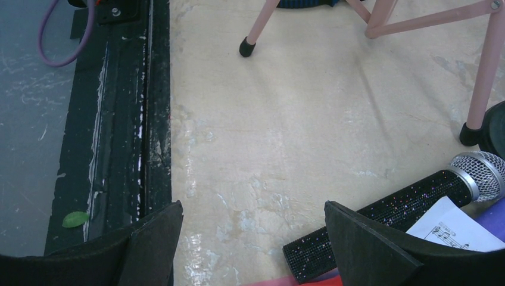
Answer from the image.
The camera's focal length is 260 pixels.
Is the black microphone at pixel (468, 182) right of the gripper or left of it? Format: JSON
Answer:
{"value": "right"}
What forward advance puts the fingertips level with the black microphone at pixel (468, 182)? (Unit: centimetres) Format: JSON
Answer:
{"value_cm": 6.9}
